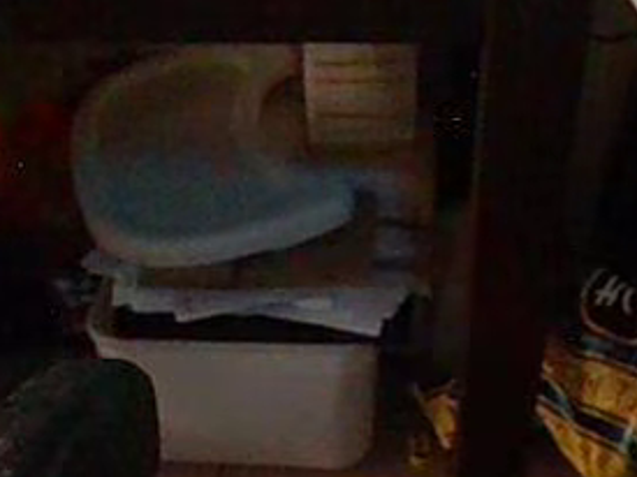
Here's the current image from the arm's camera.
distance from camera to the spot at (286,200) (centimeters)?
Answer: 96.7 centimetres
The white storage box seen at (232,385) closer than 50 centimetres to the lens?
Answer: no
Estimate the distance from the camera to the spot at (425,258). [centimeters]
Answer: 93.5 centimetres
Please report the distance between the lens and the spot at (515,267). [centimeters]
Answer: 62.4 centimetres
